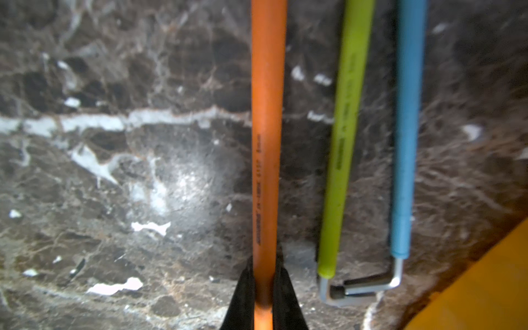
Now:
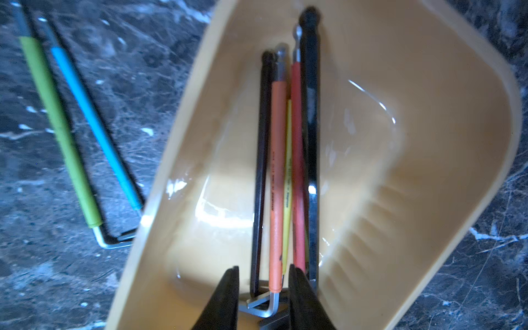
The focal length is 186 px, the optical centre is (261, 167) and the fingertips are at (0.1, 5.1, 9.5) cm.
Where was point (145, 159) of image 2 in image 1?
[439, 179]
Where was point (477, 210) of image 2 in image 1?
out of view
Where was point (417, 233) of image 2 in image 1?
out of view
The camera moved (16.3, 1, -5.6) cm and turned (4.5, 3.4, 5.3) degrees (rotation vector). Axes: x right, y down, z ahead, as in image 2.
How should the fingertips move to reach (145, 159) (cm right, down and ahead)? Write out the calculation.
Same point in image 1: (439, 179)
Lens distortion: small
Without the rotation = (439, 179) rotated by (-4.5, -3.4, -5.3) degrees = (421, 177)
Shift in x = 421 - 145 = 276 px
Pixels from centre = 421 - 261 = 160 px
Depth = (focal length × move right - pixels from centre × move ahead) / shift = (186 × 16.3 - 160 × (-5.6)) / 276 = (3031.8 - (-896)) / 276 = 3927.8 / 276 = 14.2 cm
Right of the camera = (x - centre x) × depth / focal length = (145 - 261) × 14.2 / 186 = -8.9 cm
Down from the camera = (y - centre y) × depth / focal length = (159 - 167) × 14.2 / 186 = -0.6 cm
Offset = (right, down, depth) - fingertips = (-8.9, -0.6, 14.2) - (0.1, 5.1, 9.5) = (-9.0, -5.7, 4.7) cm
Between the fingers? no
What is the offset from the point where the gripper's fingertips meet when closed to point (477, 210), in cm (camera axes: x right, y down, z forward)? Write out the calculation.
Same point in image 1: out of view, so can't triangulate
Estimated depth ≈ 10.0 cm
Right of the camera ≈ 11.7 cm
Down from the camera ≈ 2.1 cm
Offset = (right, down, depth) - fingertips = (11.7, 2.1, 10.0) - (0.1, 5.1, 9.5) = (11.6, -3.0, 0.5) cm
Between the fingers? no
